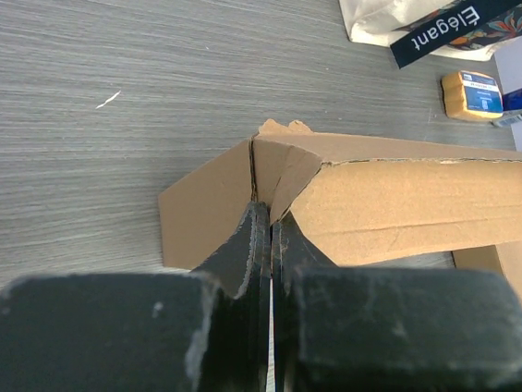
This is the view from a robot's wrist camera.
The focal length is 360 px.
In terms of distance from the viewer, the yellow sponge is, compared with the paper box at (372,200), farther.
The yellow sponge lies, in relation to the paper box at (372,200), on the right side of it in the image.
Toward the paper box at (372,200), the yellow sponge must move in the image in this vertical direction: down.
